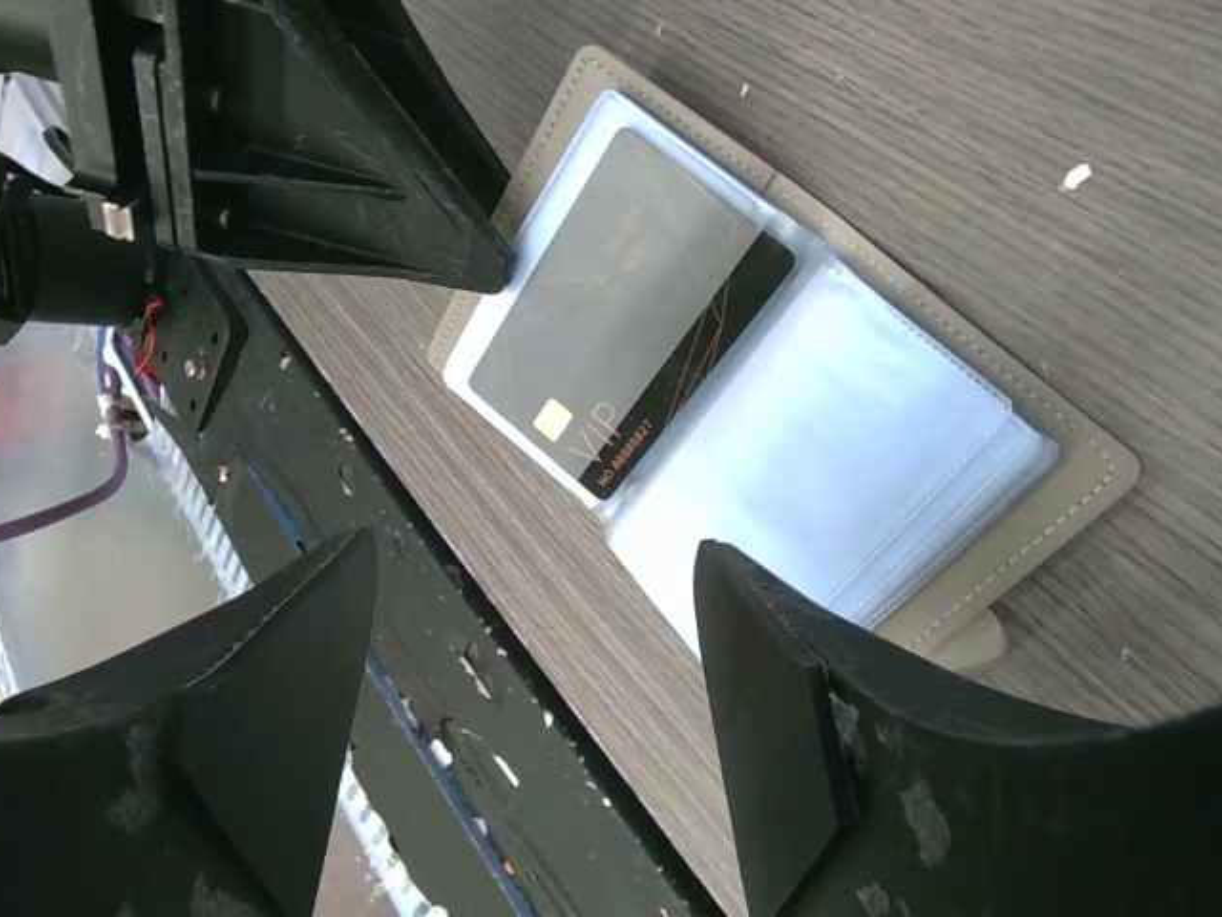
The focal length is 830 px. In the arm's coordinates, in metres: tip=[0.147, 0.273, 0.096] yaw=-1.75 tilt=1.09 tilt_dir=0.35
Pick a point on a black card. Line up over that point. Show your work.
Black card: pixel (659, 272)
Spot straight below the gripper: (760, 525)
Offset right in the image ≈ -0.014 m
Offset up in the image ≈ 0.062 m
Image right, in the arm's axes = (cos(yaw), sin(yaw)) = (cos(-1.75), sin(-1.75)) = (-0.178, -0.984)
Image up, in the arm's axes = (-sin(yaw), cos(yaw)) = (0.984, -0.178)
Move = offset right × image right + offset up × image up = -0.014 × (-0.178, -0.984) + 0.062 × (0.984, -0.178) = (0.064, 0.003) m
New position = tip + move = (0.147, 0.273) + (0.064, 0.003) = (0.211, 0.276) m
Distance to move = √(0.064² + 0.003²) = 0.064 m
Lined up already (within 0.02 m)? 0.064 ≥ 0.02, so no
